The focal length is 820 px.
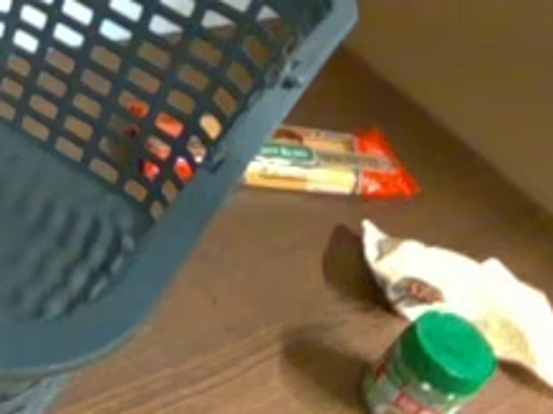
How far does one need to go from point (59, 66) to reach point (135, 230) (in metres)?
0.150

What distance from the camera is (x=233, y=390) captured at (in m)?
0.640

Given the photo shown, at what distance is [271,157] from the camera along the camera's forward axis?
841mm

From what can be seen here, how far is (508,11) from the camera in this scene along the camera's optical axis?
104.8 cm

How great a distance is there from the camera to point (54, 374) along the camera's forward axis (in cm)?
24.5

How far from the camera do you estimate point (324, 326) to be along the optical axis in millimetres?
739

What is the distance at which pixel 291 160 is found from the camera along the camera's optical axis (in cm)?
85.3

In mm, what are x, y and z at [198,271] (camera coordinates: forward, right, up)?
(719, -70, -56)

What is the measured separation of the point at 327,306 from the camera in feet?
2.495

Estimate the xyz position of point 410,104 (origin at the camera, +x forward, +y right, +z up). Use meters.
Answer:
(1.119, 0.162, 0.131)

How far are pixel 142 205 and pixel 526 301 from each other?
364 mm

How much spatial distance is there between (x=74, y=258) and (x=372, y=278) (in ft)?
1.025

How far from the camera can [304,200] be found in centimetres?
86.3

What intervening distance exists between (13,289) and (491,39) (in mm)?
709

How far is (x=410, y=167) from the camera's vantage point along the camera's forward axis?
998 mm

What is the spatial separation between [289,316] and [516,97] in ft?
1.588

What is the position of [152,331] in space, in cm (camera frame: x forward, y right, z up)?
(64.5, -9.8, -9.9)
